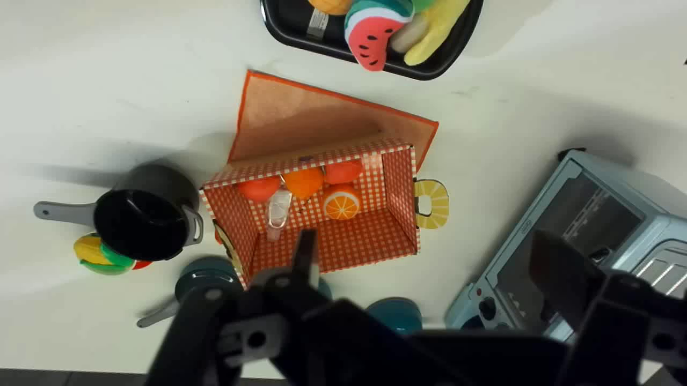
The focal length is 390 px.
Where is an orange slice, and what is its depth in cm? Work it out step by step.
Location: (342, 204)
Edges: (323, 201), (361, 201)
Apparent size = 361 - 323 = 38 px
Actual size ≈ 5.4 cm
Distance from the camera = focal length × actual size / apparent size = 390 × 5.4 / 38 = 55.4 cm
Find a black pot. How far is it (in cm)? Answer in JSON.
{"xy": [144, 217], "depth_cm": 57.9}
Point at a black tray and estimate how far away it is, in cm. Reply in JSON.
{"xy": [287, 22], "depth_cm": 46.5}
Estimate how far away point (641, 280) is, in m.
0.12
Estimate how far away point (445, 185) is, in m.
0.63
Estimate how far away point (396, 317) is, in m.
0.74
